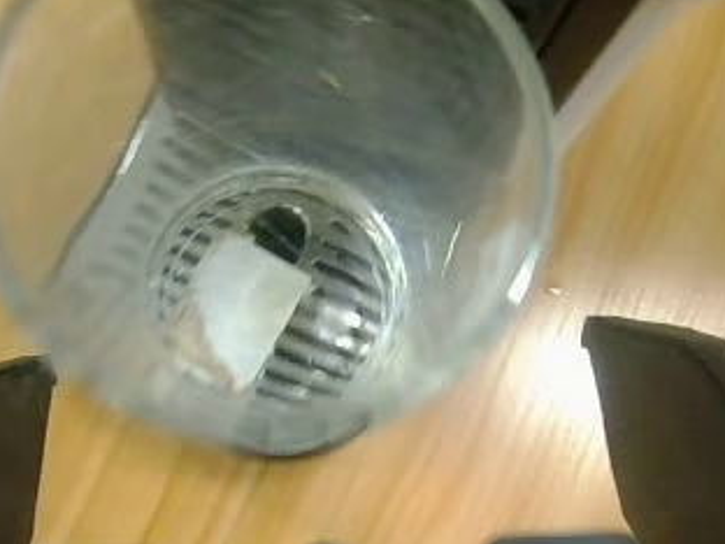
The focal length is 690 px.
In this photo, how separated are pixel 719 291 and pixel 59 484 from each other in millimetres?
197

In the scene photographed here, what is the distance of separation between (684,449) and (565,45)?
6.1 centimetres

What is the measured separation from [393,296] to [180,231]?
0.054 m

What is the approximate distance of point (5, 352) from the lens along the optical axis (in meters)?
0.184

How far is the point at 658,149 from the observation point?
0.734 feet

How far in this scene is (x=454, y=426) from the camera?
193mm

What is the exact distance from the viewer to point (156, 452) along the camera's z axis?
0.182 m

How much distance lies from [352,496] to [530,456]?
0.171 ft

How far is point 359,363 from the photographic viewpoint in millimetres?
167

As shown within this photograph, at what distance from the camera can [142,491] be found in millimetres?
178

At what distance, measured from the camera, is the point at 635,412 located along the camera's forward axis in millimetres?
106

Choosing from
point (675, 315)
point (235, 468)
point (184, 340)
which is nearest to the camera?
point (184, 340)

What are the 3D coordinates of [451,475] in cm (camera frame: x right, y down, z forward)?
(2.6, 5.7, 18.9)

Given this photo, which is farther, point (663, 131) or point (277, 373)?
point (663, 131)

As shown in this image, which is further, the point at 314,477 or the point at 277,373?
the point at 314,477

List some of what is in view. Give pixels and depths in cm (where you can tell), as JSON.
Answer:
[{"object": "glass", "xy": [256, 180]}, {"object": "ribbed drip grille", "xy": [328, 321], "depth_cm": 16.9}]

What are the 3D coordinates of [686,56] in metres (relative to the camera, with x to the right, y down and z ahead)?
(0.098, -0.063, 0.233)

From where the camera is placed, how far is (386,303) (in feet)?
0.558
